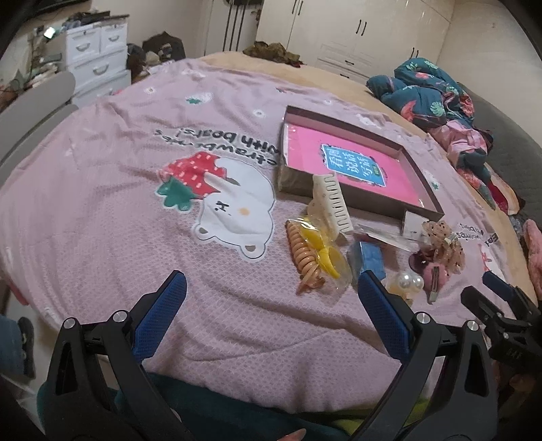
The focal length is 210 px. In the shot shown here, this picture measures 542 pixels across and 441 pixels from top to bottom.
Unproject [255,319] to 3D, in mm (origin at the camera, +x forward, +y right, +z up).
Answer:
(155, -13, -84)

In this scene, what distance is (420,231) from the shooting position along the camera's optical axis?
269 mm

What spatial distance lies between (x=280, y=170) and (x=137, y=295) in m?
0.213

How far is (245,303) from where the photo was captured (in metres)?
0.161

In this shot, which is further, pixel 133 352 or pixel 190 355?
pixel 190 355

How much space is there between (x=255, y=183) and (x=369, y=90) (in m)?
1.569

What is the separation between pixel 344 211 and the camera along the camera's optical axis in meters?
0.219

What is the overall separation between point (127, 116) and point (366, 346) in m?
0.499

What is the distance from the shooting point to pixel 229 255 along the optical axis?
0.186 metres

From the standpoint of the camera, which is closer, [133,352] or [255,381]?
[133,352]

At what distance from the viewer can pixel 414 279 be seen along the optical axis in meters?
0.184

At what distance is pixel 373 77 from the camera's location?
3.603 feet

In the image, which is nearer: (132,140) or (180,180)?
(180,180)

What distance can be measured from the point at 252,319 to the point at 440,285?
23.3 centimetres

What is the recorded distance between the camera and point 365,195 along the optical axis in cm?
25.8

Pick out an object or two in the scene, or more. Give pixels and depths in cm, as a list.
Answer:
- beige dotted bow (443, 244): 22.0 cm
- pearl clip (410, 282): 17.8 cm
- shallow brown box (359, 197): 26.2 cm
- white comb clip (330, 204): 21.7 cm
- blue box (368, 256): 19.4 cm

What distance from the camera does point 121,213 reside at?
18.4cm

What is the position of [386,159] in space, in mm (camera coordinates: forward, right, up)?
(418, 268, 132)
